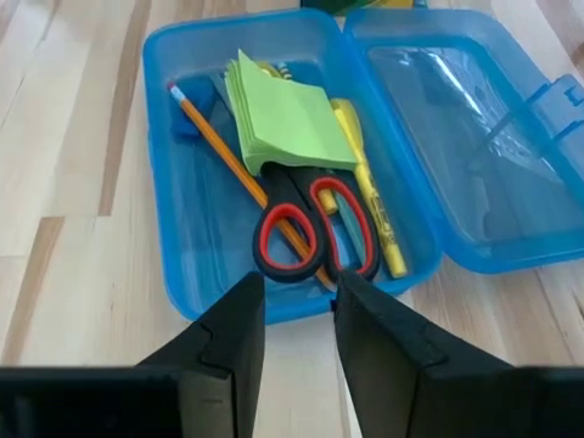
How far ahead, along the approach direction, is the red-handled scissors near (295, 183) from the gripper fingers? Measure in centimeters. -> 13.8 centimeters
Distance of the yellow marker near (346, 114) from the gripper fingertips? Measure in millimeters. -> 192 millimeters
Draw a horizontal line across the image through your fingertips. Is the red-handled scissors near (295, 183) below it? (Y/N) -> N
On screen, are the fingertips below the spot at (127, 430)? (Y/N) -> N
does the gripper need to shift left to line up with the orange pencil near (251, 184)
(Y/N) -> Y
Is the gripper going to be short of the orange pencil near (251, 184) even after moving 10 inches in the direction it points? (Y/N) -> N
